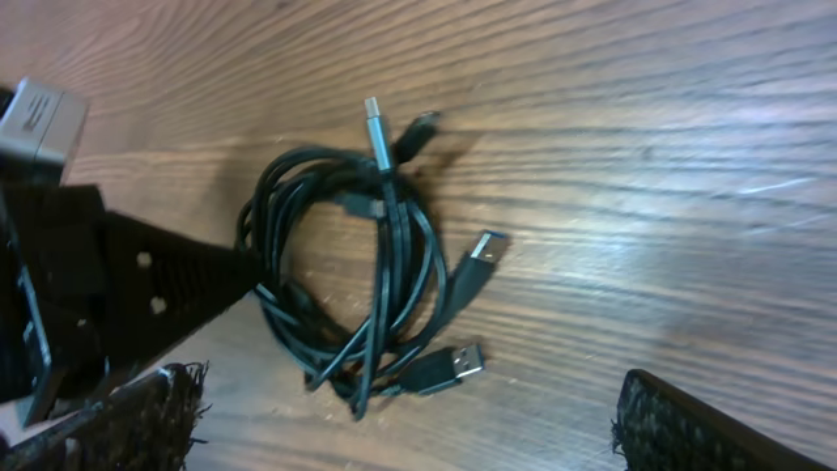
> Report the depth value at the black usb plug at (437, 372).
0.20m
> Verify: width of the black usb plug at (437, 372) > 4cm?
No
